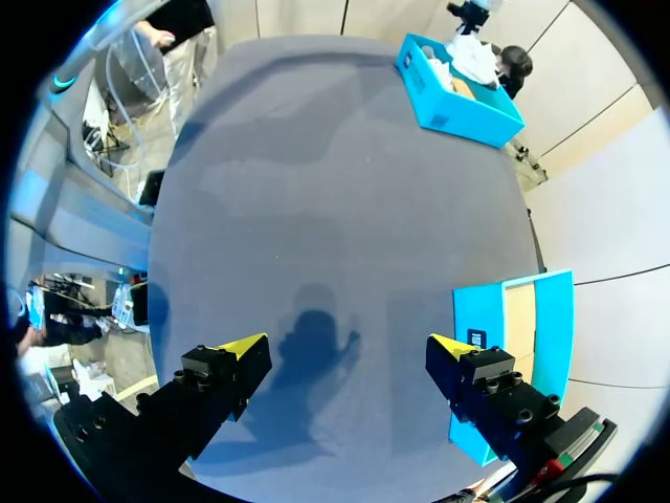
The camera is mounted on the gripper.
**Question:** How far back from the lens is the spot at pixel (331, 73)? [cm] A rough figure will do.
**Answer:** Approximately 48 cm

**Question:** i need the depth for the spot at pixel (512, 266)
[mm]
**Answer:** Approximately 445 mm

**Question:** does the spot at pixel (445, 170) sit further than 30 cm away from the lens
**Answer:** Yes

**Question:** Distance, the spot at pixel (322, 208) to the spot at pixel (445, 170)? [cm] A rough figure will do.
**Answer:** Approximately 31 cm

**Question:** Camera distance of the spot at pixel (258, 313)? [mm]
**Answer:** Approximately 353 mm

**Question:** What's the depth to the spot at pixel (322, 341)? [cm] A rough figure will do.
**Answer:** Approximately 36 cm

